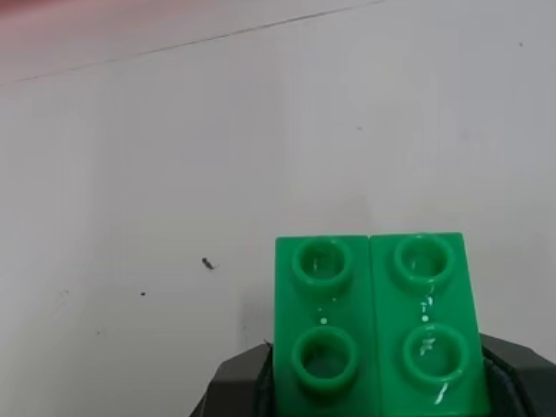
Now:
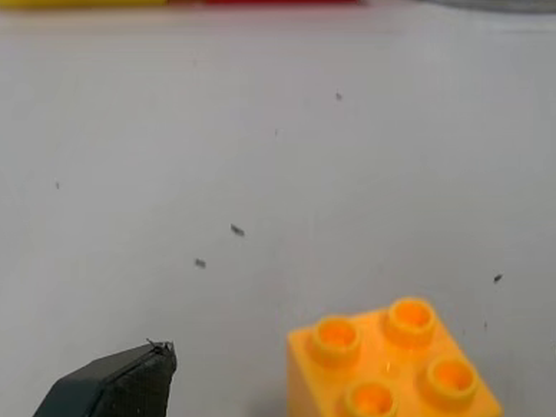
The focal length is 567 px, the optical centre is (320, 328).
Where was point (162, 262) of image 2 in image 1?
out of view
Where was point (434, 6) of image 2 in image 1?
out of view
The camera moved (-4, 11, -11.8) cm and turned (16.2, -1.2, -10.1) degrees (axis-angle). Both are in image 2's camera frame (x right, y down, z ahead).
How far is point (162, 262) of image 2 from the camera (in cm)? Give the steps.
Match in image 1: out of view, so can't triangulate
Depth ≈ 18.4 cm
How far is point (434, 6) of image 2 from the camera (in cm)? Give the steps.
Match in image 1: out of view, so can't triangulate
Depth ≈ 37.9 cm
